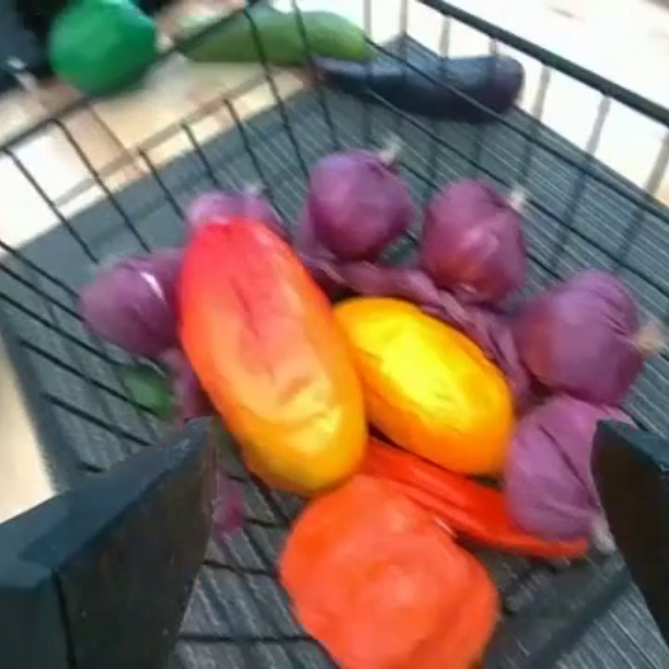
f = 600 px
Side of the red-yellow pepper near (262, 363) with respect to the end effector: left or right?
left
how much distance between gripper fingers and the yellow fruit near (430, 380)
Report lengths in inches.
5.0 in
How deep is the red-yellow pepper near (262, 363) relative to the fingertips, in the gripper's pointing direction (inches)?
4.1 in
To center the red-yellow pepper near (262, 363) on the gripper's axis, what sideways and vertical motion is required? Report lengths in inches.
left by 1.8 in, down by 1.1 in
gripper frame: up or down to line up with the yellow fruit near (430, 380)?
down
